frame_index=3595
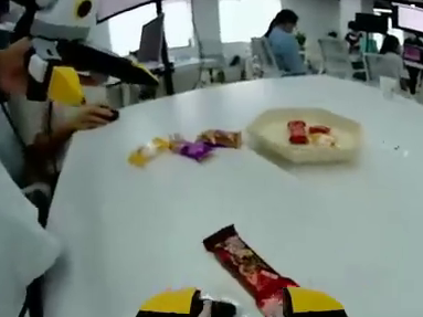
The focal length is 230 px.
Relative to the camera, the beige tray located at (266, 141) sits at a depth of 355 millimeters.
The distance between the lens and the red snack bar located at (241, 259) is 185 millimeters.
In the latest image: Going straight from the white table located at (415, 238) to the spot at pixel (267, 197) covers 186 millimeters.
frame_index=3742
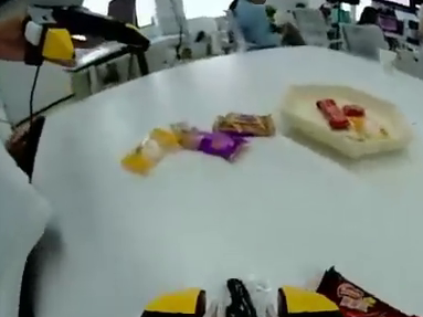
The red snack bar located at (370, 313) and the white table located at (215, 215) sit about 149 millimeters from each other.
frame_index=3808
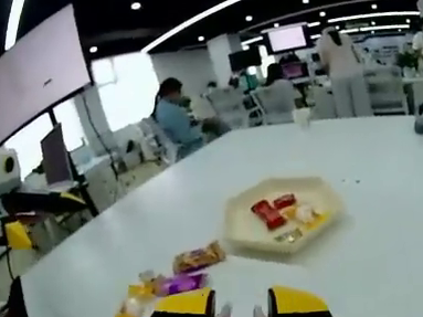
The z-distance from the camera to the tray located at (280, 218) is 365 millimeters.
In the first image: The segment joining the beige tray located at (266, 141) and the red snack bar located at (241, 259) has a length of 213 millimeters.
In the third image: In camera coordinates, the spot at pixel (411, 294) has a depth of 149 millimeters.
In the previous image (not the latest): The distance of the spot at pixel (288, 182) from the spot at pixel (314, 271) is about 101 millimeters.
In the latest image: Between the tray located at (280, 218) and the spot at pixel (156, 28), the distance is 5208 millimeters.
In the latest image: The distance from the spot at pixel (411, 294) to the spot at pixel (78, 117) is 5159 millimeters.
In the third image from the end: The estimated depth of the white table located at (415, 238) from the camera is 169 millimeters.
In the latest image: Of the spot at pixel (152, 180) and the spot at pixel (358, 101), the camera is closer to the spot at pixel (152, 180).
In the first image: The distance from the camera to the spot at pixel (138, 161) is 383 millimeters.
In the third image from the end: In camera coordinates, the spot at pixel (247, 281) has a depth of 167 millimeters.
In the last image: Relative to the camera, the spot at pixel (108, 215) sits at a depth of 665 millimeters.
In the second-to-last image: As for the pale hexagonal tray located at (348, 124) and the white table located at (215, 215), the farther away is the pale hexagonal tray.
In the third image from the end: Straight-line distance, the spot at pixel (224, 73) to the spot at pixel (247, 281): 4983 millimeters.
